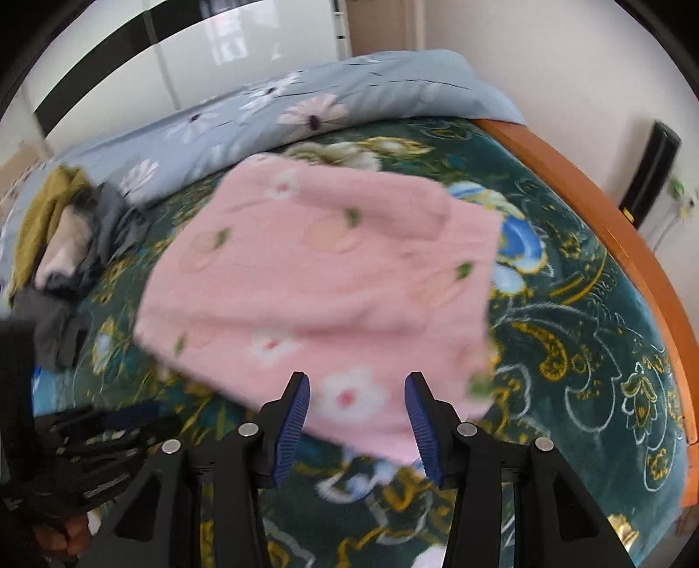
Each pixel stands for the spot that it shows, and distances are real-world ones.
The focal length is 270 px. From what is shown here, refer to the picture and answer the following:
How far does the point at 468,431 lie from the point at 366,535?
0.133 metres

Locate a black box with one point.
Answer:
(652, 171)

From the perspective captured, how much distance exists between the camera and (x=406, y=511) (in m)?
0.138

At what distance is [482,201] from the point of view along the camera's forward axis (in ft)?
0.933

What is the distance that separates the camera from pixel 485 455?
6.1cm

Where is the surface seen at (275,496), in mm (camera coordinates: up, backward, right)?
(-139, -153, -57)

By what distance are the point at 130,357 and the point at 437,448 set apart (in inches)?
13.32

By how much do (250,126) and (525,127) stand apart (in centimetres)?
58.5

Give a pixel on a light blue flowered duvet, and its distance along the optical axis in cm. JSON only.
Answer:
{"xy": [305, 97], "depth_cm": 39.6}

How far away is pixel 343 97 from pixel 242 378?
49.1cm

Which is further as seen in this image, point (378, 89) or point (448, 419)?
point (378, 89)

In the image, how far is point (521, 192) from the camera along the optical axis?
28.9cm

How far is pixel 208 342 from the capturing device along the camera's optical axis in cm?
17.0

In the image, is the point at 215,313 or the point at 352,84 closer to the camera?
the point at 215,313

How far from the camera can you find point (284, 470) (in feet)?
0.227

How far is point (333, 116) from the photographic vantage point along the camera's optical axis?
0.398 meters

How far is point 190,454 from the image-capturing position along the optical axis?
63 mm

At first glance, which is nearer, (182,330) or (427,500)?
(427,500)

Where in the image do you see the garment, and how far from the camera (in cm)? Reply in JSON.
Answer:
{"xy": [328, 271], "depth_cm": 17.1}

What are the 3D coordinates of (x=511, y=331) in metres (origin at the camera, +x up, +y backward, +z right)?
(-0.022, -0.196, 0.132)
